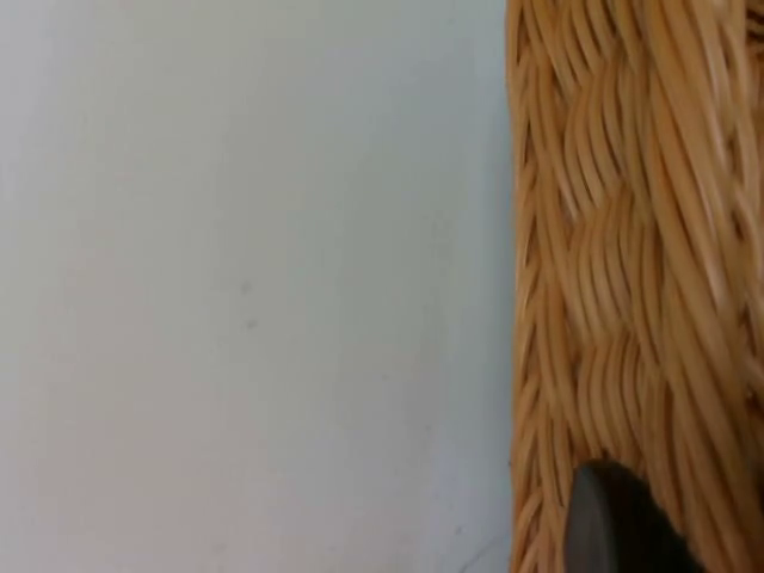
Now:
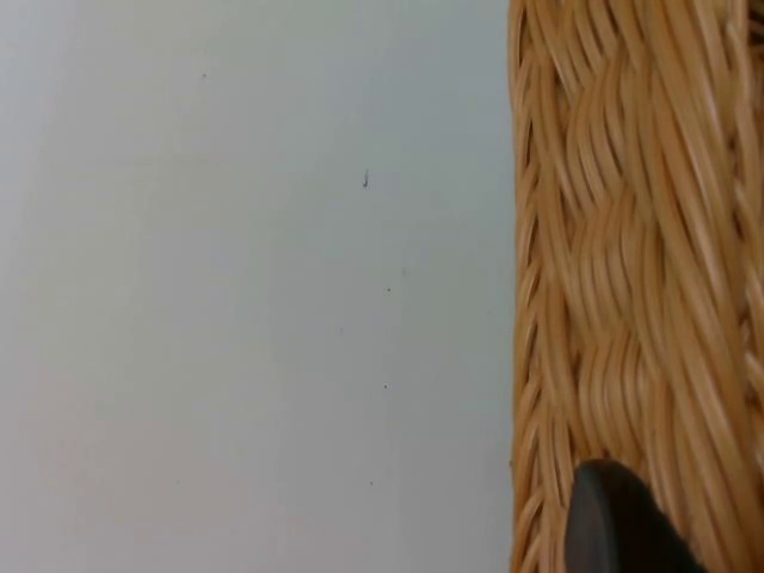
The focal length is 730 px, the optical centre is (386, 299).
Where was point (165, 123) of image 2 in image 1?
out of view
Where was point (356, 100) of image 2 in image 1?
out of view
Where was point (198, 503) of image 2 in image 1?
out of view
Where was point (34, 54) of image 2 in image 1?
out of view
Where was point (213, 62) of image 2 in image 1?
out of view
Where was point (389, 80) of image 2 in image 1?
out of view
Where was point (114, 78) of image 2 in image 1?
out of view
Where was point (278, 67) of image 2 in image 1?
out of view
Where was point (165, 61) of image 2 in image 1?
out of view
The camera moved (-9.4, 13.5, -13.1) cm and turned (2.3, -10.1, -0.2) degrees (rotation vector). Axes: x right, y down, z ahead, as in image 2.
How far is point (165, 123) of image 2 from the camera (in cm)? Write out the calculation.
In image 1: out of view, so can't triangulate
Depth by eye ≈ 25.0 cm
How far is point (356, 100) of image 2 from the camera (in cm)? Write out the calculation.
In image 1: out of view, so can't triangulate
Depth by eye ≈ 29.1 cm
